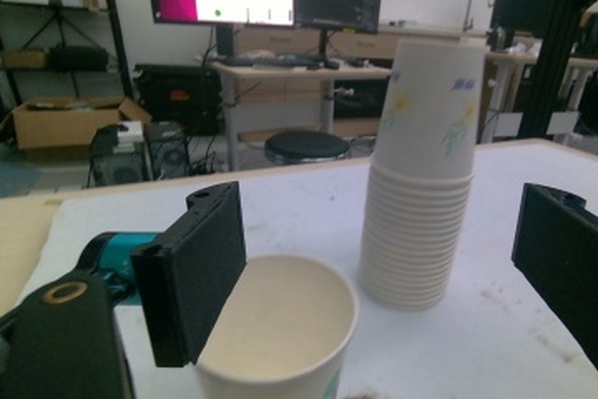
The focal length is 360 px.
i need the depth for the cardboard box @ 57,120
The camera is separated from the cardboard box @ 57,120 by 195.9 cm.
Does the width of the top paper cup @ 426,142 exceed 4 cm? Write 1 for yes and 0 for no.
1
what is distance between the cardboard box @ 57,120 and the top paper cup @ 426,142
The estimated distance from the top paper cup @ 426,142 to the cardboard box @ 57,120 is 242.5 cm.
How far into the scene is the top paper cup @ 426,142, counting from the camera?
The top paper cup @ 426,142 lies at roughly 21.6 cm from the camera.
